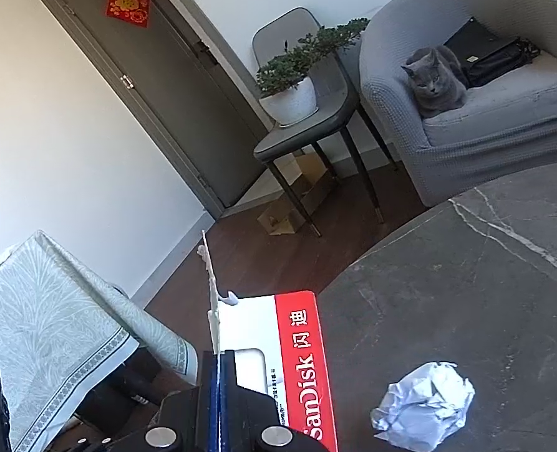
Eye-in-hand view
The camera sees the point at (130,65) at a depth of 2.23 m.
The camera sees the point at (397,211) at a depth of 1.40 m.
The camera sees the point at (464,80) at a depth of 0.95 m.
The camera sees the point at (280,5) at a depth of 1.48 m.
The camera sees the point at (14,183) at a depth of 1.61 m.
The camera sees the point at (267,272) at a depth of 1.59 m.
